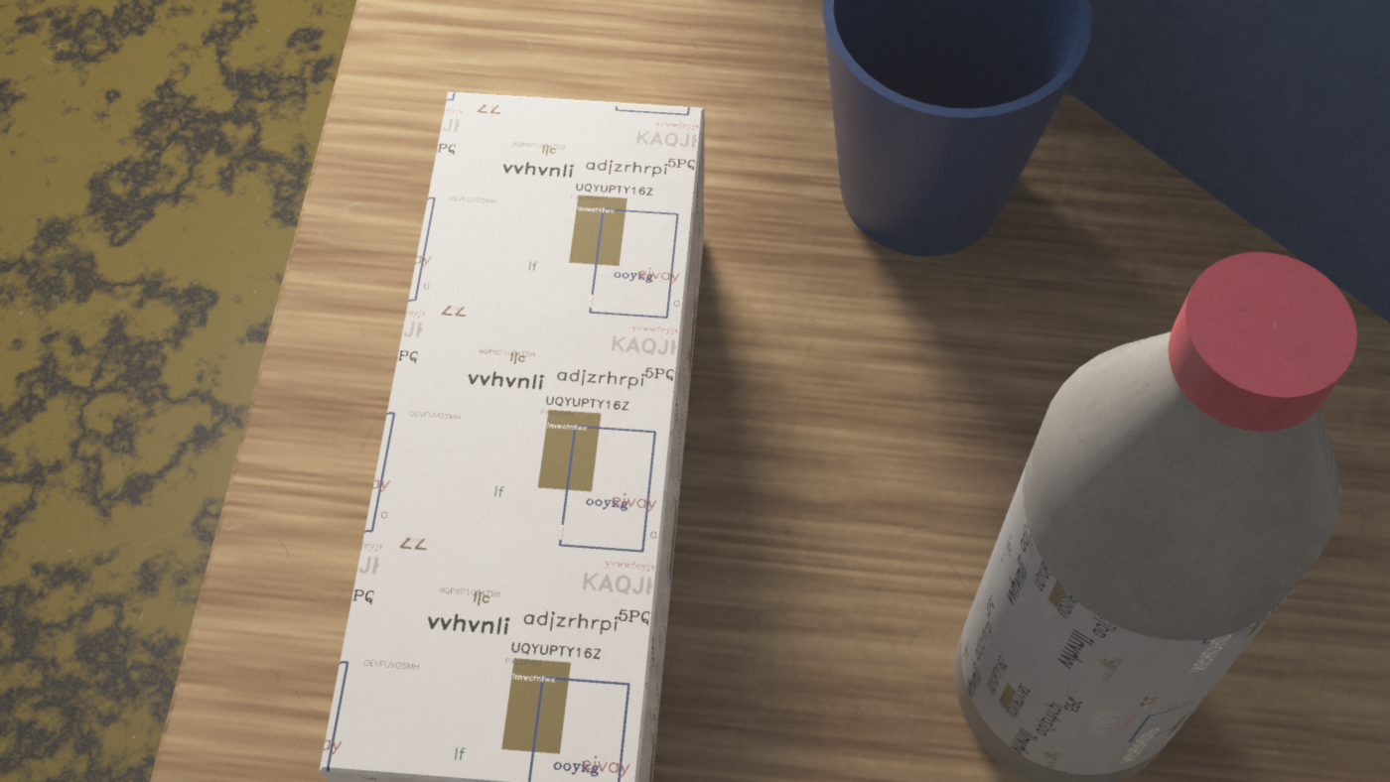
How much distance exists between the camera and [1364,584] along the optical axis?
484mm

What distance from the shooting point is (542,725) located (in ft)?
1.301

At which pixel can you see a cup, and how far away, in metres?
(933, 152), 0.476 metres

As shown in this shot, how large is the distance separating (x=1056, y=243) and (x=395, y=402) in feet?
0.729

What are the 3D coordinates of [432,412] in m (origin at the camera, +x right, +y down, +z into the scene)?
(-0.067, 0.005, 0.436)

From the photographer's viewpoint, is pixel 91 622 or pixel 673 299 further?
pixel 91 622

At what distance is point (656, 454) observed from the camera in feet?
1.412

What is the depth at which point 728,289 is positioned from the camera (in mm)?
531

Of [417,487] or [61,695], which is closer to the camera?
[417,487]

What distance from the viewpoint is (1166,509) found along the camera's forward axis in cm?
32.8

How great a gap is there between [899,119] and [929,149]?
0.015 metres

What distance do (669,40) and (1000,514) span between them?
201mm

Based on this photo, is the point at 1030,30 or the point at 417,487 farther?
the point at 1030,30

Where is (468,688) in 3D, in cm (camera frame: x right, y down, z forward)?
(-5.3, 7.0, 40.1)

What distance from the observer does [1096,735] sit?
0.414 metres

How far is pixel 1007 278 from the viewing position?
53.3cm

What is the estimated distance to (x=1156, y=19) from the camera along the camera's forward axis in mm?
514

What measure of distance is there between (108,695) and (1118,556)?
0.901 metres
